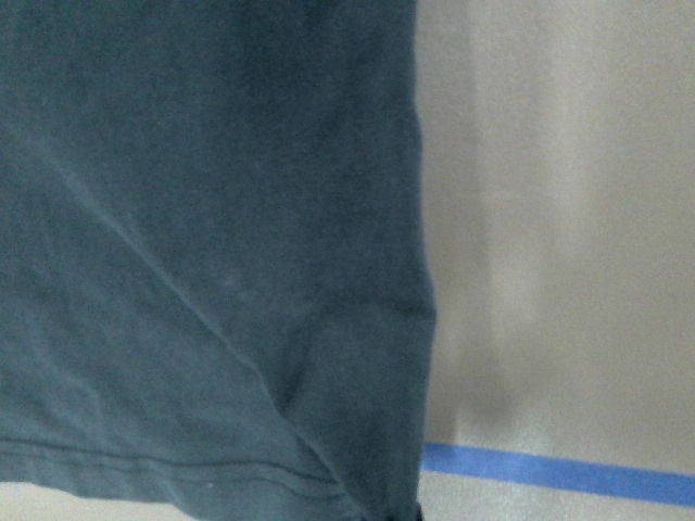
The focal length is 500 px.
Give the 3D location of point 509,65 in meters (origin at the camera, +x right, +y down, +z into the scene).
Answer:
(0.039, -0.047, 0.121)

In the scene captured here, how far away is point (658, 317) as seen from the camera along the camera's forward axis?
0.126 metres

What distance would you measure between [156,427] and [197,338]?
4.0cm

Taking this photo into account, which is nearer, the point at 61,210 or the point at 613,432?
the point at 613,432

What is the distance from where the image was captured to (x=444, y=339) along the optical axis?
0.142 m

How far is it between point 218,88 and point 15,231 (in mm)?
93

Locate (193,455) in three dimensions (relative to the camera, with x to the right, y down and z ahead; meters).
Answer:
(-0.053, 0.067, 0.171)

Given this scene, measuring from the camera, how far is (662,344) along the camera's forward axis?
0.127 meters

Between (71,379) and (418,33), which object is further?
(71,379)

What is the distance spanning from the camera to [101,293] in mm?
166

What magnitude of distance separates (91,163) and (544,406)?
5.82 inches

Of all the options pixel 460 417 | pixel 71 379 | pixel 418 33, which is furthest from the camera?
pixel 71 379

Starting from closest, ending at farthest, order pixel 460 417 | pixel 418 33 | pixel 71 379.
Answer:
pixel 418 33, pixel 460 417, pixel 71 379

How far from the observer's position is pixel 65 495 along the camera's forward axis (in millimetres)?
202

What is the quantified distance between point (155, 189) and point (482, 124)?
9.3cm

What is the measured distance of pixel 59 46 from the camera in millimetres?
144

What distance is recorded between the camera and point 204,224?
5.70 inches

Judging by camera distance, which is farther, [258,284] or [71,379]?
[71,379]

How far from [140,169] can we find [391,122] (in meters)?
0.074

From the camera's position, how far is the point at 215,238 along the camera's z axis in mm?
145

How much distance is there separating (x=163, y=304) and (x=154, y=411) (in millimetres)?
41

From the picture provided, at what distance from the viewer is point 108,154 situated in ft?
0.481

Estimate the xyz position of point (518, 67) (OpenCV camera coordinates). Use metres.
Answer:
(0.041, -0.046, 0.120)
